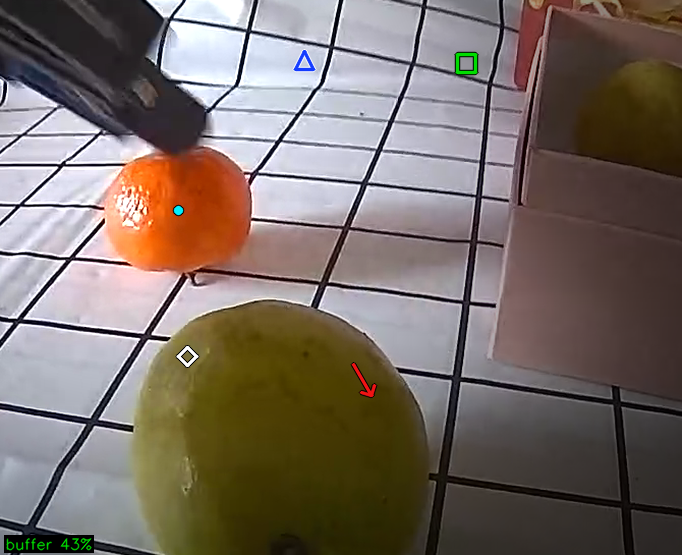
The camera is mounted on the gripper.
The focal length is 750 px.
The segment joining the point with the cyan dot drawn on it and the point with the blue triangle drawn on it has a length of 22.1cm.
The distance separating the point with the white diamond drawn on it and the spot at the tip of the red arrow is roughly 3.2cm.
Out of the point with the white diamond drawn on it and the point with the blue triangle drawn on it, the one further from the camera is the point with the blue triangle drawn on it.
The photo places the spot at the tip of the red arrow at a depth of 12.2cm.
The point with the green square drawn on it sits 43.1cm from the camera.
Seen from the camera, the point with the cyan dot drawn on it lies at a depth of 23.2cm.
